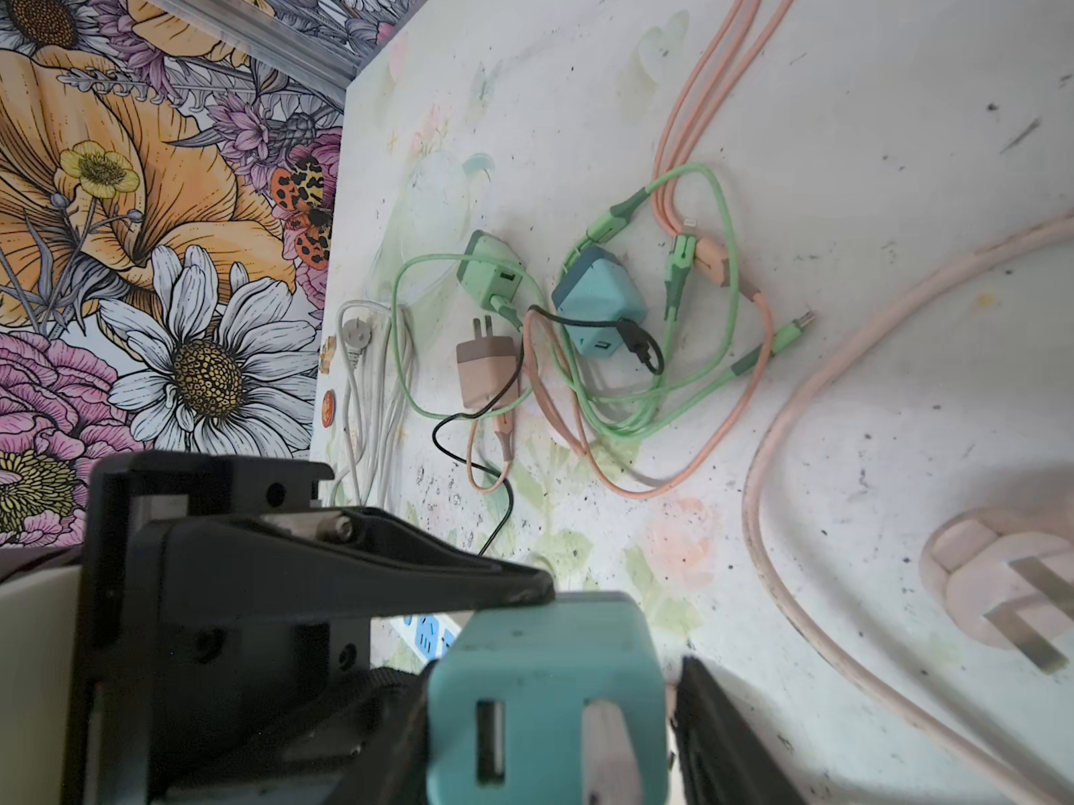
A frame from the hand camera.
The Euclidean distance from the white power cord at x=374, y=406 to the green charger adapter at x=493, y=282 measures 26.6 cm.
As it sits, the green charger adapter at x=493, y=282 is 2.9 cm tall.
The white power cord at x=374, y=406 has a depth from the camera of 51.9 cm.
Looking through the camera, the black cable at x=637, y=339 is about 23.8 cm away.
